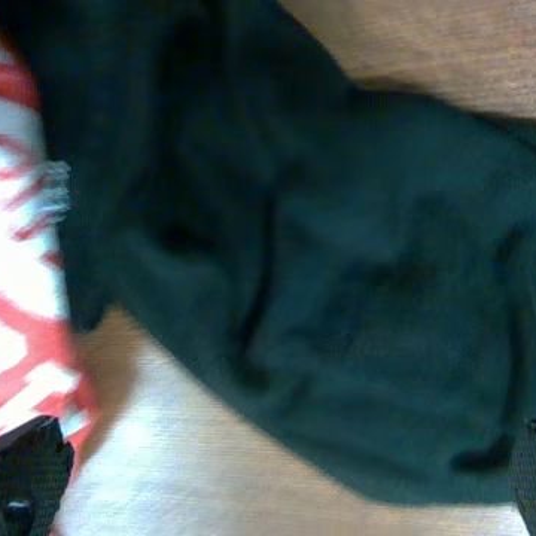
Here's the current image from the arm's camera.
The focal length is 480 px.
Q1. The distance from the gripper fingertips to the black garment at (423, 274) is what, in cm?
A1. about 9.9 cm

